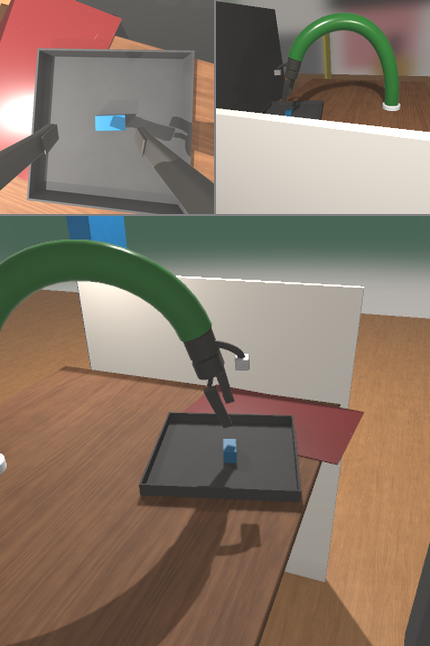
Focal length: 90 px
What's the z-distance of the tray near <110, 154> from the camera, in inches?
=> 8.2
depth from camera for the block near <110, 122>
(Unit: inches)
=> 7.2
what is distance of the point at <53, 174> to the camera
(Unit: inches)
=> 8.5
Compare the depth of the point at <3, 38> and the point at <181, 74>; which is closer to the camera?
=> point at <181, 74>
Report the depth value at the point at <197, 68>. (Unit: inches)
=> 8.2
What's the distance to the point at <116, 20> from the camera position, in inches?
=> 8.6
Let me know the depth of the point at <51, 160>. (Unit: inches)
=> 8.5
